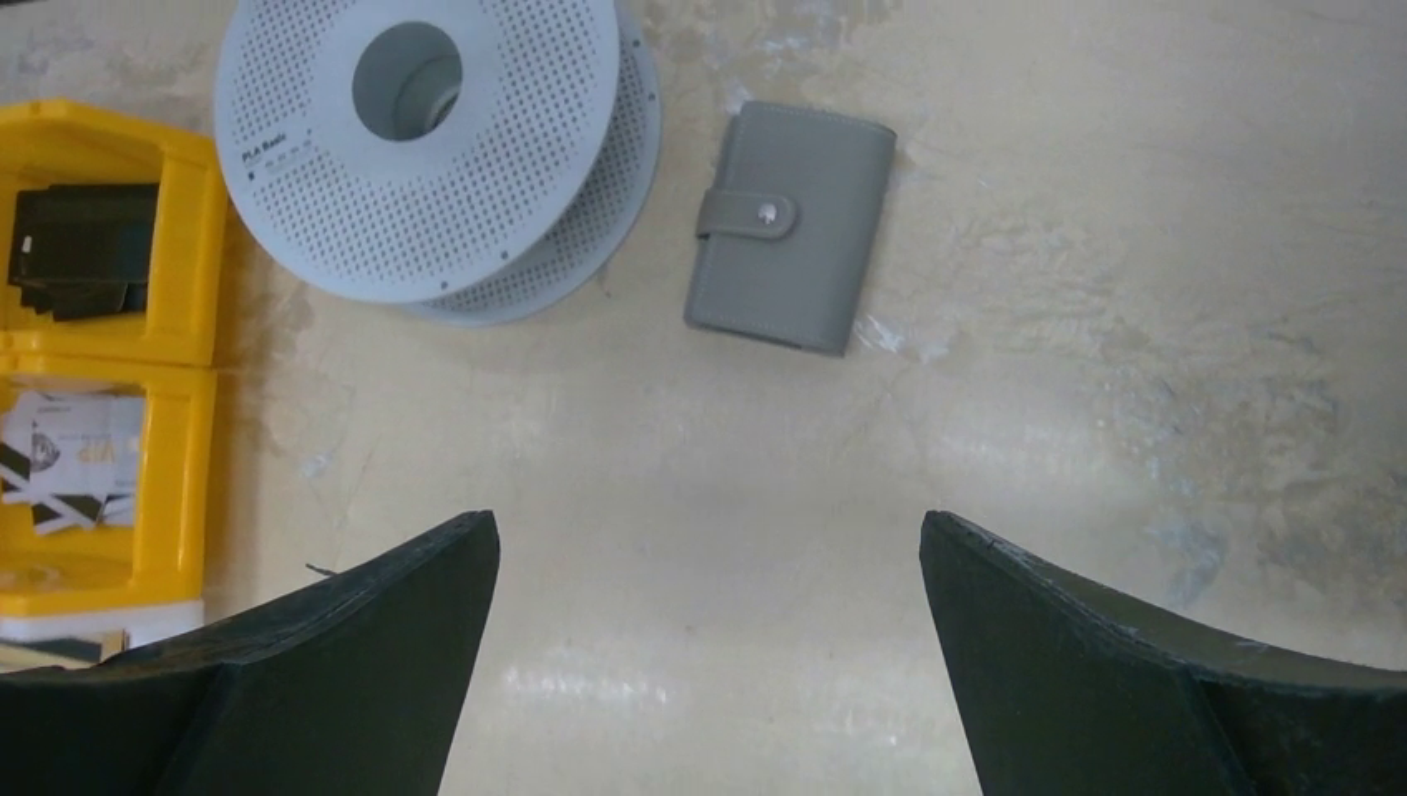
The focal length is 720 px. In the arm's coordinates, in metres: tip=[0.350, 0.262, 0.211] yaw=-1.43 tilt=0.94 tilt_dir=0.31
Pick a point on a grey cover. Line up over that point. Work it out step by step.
Grey cover: pixel (793, 203)
Where the gripper would land: (804, 509)
Gap right in the picture: about 0.001 m
Gap up in the picture: about 0.134 m
Picture right, in the arm's axes = (cos(yaw), sin(yaw)) = (cos(-1.43), sin(-1.43)) = (0.140, -0.990)
Picture up, in the arm's axes = (-sin(yaw), cos(yaw)) = (0.990, 0.140)
Move = gap right * picture right + gap up * picture up = 0.001 * (0.140, -0.990) + 0.134 * (0.990, 0.140) = (0.133, 0.018) m
Target = tip + move = (0.350, 0.262) + (0.133, 0.018) = (0.483, 0.280) m
Distance to move = sqrt(0.133^2 + 0.018^2) = 0.134 m
Lined up before moving (within 0.02 m)? 0.134 >= 0.02, so no
